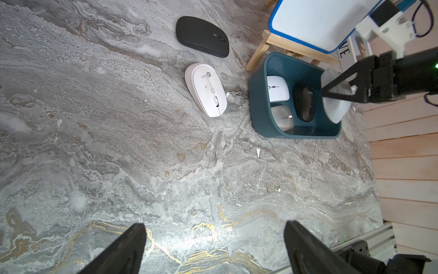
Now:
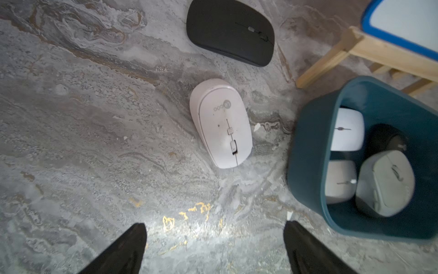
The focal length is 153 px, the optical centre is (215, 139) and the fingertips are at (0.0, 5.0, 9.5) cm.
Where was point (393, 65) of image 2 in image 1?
[289, 49]
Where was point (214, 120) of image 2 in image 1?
[202, 83]
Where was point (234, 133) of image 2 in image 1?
[215, 92]
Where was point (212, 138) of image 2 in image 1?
[202, 95]
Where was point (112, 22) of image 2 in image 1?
[129, 31]
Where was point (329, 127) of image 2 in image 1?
[264, 82]
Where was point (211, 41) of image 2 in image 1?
[192, 41]
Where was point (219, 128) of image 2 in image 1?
[206, 88]
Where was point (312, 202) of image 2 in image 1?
[271, 131]
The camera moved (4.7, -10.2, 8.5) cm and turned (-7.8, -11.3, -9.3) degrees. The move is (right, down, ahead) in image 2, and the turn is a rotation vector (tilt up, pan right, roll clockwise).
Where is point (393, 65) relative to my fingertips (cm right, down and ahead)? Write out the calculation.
In image 1: (289, 49)
Lens distortion: small, but non-square pixels can throw off triangulation
Depth ≈ 15.3 cm
Right of the camera ≈ 17.8 cm
Down from the camera ≈ -6.9 cm
From the fingertips = (right, down, depth) − fingertips = (17.8, -6.9, 15.3) − (0.0, 5.0, 9.5) = (17.8, -11.9, 5.8) cm
Between the fingers? no
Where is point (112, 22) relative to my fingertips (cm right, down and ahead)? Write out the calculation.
In image 1: (129, 31)
Lens distortion: small
With the camera's turn undone = (129, 31) rotated by (7.8, 11.3, 9.3) degrees = (178, -4)
Parallax in x = 178 − 112 = 66 px
Pixels from centre = 178 − 215 = -37 px
Depth = (focal length × move right − pixels from centre × move ahead) / parallax = (153 × 4.7 − (-37) × 8.5) / 66 = (719.1 − (-314.5)) / 66 = 1033.6 / 66 = 15.7 cm
Right of the camera ≈ -10.6 cm
Down from the camera ≈ -11.2 cm
From the fingertips = (right, down, depth) − fingertips = (-10.6, -11.2, 15.7) − (0.0, 5.0, 9.5) = (-10.6, -16.2, 6.2) cm
Between the fingers? no
